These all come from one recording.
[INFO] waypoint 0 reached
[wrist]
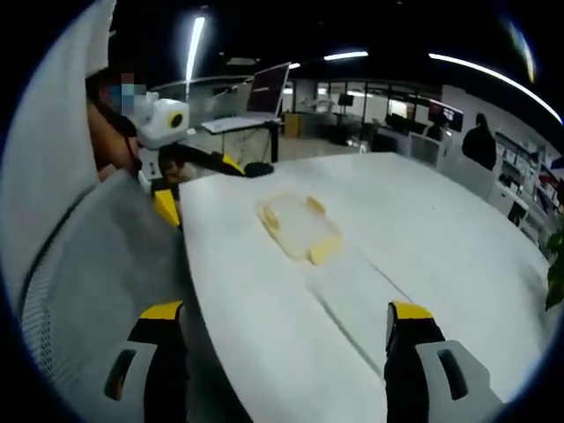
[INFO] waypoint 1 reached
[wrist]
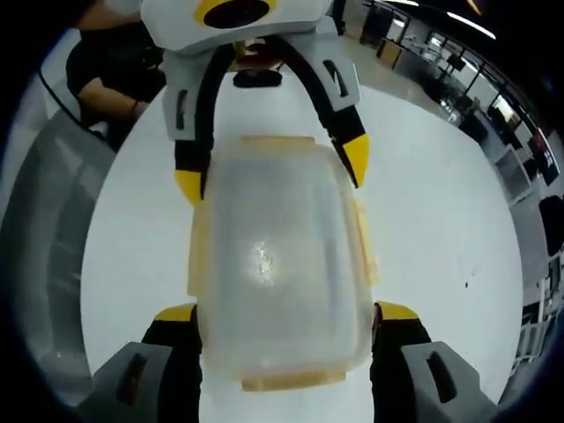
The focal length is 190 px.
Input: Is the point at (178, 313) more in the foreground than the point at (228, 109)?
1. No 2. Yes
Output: 2
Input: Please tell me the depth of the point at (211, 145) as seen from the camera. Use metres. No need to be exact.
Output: 0.1m
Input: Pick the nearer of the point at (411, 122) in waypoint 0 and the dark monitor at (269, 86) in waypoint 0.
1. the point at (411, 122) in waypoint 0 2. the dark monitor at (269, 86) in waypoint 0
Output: 2
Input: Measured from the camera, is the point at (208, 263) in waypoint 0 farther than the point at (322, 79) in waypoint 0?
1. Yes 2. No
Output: 2
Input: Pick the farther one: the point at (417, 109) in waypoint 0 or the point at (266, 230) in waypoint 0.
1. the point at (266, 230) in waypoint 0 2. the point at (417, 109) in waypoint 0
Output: 2
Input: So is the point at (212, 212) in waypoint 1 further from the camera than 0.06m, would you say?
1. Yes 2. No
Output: 1
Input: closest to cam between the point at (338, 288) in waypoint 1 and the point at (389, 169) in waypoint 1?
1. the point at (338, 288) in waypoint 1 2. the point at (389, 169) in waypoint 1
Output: 1
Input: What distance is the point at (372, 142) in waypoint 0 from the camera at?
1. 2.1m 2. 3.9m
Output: 2
